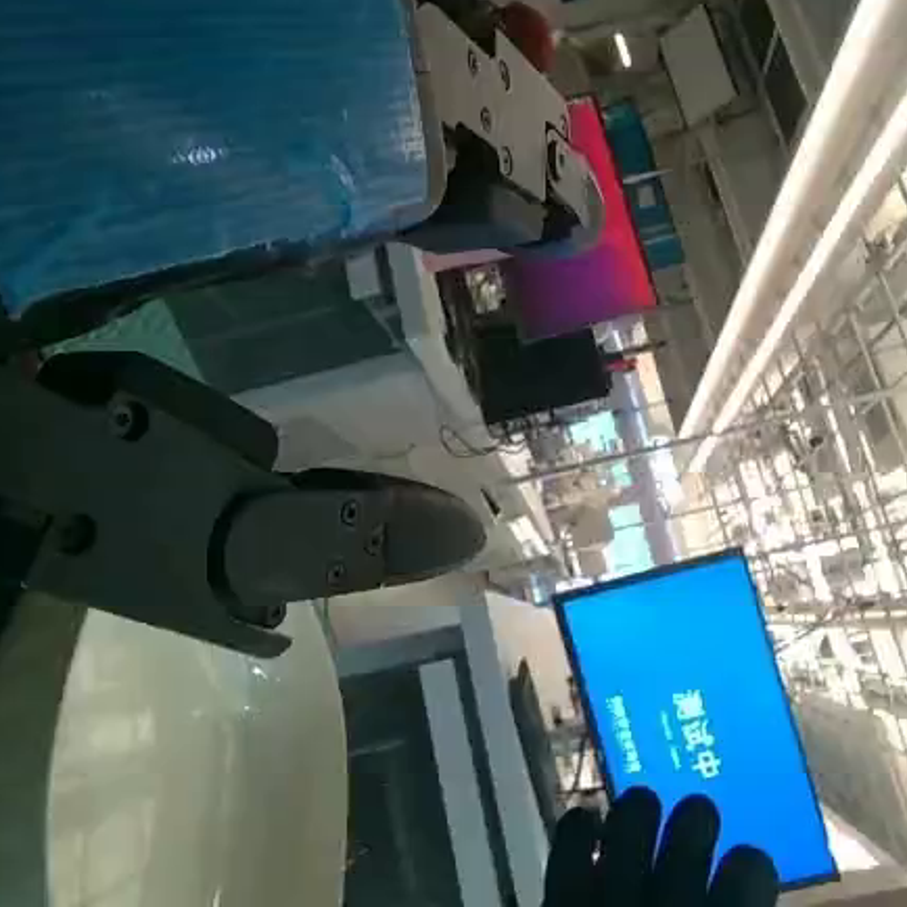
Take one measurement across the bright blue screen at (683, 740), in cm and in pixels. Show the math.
Real span ≈ 33.5 cm
Edges: (601, 764), (788, 710)
Span in the image = √((788 − 601)² + (764 − 710)²) = 195 px
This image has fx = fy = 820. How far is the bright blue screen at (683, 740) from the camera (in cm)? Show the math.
Depth = focal length × real span ÷ span in the image = 820 × 33.5 ÷ 195 = 140.9 cm
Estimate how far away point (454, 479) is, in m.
3.19
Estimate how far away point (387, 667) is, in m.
1.58
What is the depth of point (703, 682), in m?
1.44
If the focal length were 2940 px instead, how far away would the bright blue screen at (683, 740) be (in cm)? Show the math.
Depth = focal length × real span ÷ span in the image = 2940 × 33.5 ÷ 195 = 505.1 cm
